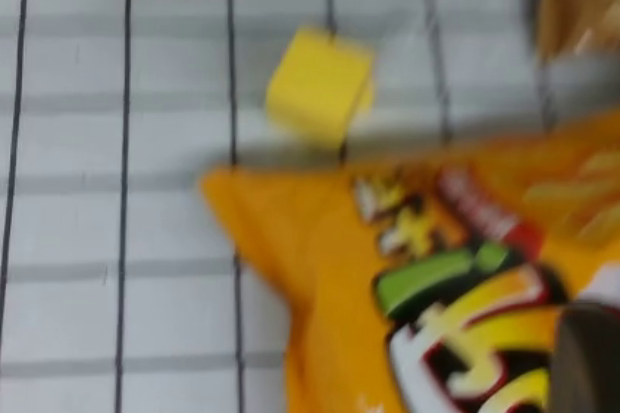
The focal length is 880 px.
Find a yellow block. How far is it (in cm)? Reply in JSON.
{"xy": [322, 84], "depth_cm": 37.6}
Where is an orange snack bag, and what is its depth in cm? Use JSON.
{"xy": [428, 272], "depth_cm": 31.2}
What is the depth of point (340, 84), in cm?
37.6
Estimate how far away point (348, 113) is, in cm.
37.3
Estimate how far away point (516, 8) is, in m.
0.435
